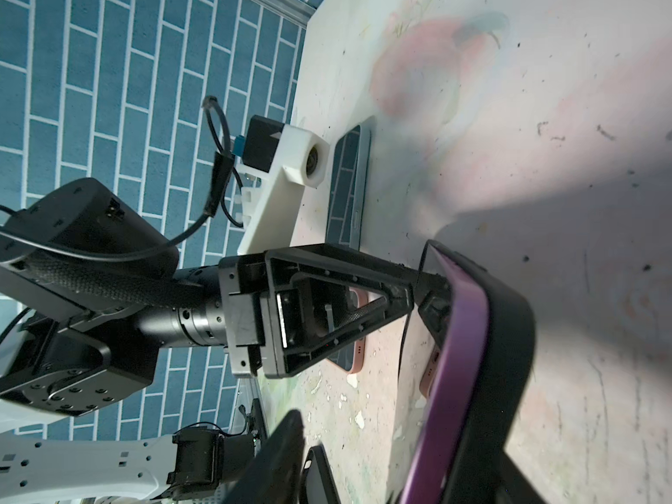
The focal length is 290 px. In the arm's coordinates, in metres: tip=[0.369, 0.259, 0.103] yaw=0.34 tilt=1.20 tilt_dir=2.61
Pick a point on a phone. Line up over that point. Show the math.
Phone: at (351, 153)
Where the gripper would land: (532, 402)
Error right in the picture: about -0.149 m
Error up in the picture: about 0.215 m
Picture right, in the arm's axes = (cos(yaw), sin(yaw)) = (cos(0.34), sin(0.34)) = (0.943, 0.333)
Picture up, in the arm's axes = (-sin(yaw), cos(yaw)) = (-0.333, 0.943)
Move = error right * picture right + error up * picture up = -0.149 * (0.943, 0.333) + 0.215 * (-0.333, 0.943) = (-0.212, 0.153) m
Target = tip + move = (0.369, 0.259) + (-0.212, 0.153) = (0.157, 0.412) m
Length of the move = sqrt((-0.212)^2 + 0.153^2) = 0.261 m
Already lined up (within 0.02 m)? 0.261 >= 0.02, so no
